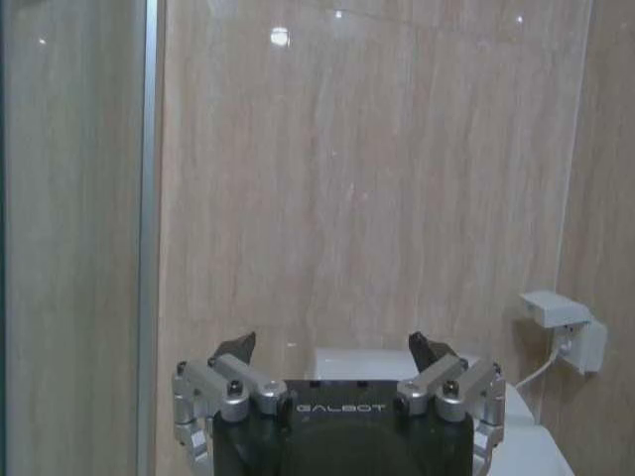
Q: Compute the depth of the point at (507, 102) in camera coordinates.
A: 85.1 cm
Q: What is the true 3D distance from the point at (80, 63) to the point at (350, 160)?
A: 64.0 cm
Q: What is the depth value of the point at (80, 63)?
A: 72.1 cm
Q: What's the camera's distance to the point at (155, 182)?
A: 77.5 cm
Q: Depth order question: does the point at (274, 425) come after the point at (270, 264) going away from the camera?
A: no
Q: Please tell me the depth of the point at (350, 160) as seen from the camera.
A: 81.7 cm
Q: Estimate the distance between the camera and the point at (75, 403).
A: 71.6 cm
